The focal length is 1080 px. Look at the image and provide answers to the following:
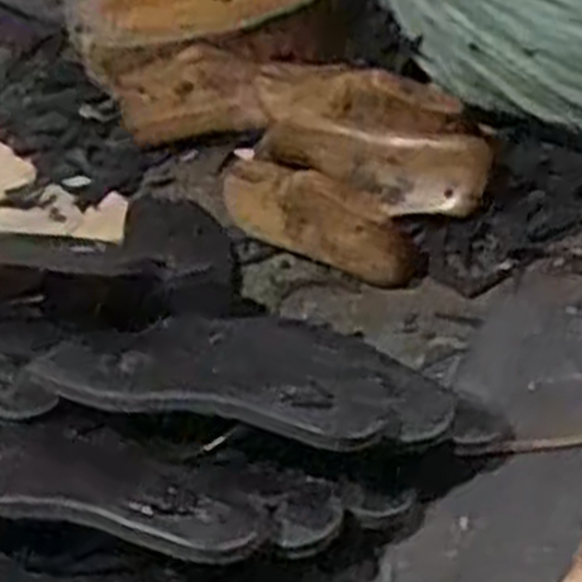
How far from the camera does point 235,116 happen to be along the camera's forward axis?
1059mm

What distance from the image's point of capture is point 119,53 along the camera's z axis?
1.12 meters

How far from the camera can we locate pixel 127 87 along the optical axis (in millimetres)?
1118

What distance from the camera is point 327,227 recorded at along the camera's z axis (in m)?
0.94

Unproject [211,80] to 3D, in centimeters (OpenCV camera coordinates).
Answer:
(-7.6, -20.4, 105.8)

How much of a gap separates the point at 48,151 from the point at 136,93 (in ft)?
0.41

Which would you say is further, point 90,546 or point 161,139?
point 161,139

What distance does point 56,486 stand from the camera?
0.66 meters

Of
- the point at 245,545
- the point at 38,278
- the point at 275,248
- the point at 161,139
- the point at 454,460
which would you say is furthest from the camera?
the point at 161,139

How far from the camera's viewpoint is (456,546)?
0.74m

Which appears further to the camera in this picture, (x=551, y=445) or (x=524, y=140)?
(x=524, y=140)

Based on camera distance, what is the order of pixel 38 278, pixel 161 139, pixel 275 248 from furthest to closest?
pixel 161 139 > pixel 275 248 > pixel 38 278

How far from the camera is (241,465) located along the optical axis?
0.70 m

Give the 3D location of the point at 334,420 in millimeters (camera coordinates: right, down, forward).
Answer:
(29, 86, 722)

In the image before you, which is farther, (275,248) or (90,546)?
(275,248)

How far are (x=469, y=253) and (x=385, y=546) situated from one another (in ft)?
1.00

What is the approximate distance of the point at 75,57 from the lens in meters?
1.20

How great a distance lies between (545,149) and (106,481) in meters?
0.54

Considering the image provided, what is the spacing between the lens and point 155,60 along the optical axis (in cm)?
108.6

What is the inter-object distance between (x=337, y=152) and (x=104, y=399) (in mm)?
350

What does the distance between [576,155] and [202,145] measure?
1.209ft

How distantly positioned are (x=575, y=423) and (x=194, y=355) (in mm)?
281

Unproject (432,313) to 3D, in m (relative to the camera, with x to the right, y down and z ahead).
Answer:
(0.117, 0.019, 0.894)
